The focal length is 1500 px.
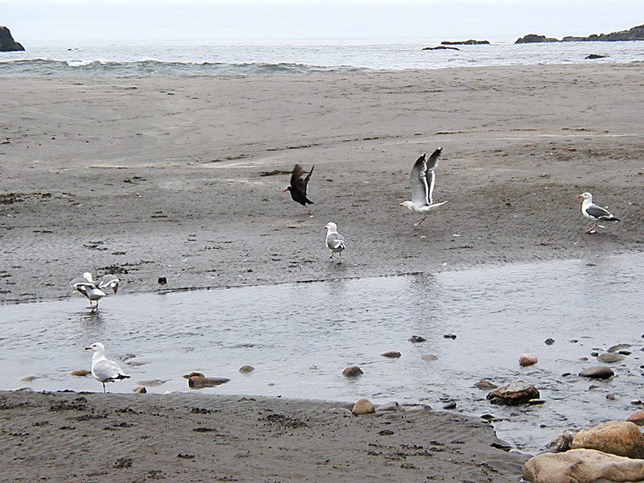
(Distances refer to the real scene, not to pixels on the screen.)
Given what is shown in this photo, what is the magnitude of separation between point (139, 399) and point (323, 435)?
173cm

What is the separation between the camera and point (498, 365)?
38.8 feet

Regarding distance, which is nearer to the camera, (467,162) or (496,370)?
(496,370)

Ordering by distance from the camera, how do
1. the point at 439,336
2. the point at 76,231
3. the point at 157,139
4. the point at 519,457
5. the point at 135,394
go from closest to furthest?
the point at 519,457, the point at 135,394, the point at 439,336, the point at 76,231, the point at 157,139

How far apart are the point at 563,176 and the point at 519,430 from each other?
15170 mm

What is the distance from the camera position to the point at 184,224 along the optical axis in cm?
2069

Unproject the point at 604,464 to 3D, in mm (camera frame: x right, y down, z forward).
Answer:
(1457, 1146, 7703)

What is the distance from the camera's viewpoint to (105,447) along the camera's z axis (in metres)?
8.32

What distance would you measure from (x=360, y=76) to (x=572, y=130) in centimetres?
2471

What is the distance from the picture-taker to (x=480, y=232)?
20.0 meters

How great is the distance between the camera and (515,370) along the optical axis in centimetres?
1161

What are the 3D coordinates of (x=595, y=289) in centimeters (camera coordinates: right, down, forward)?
(289, 51, 1582)

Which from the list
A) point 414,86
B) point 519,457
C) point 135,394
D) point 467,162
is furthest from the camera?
point 414,86

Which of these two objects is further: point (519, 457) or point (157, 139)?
point (157, 139)

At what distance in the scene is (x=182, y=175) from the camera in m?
25.4

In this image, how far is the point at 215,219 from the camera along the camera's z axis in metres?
21.2

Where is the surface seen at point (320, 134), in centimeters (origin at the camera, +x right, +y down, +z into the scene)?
(-3, -231, 3237)

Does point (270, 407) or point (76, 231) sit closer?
point (270, 407)

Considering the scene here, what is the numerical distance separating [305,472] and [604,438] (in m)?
1.80

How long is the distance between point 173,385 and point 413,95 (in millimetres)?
32148

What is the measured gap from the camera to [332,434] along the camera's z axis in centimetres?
901

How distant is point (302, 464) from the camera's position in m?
7.97

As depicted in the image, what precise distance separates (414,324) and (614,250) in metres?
5.81
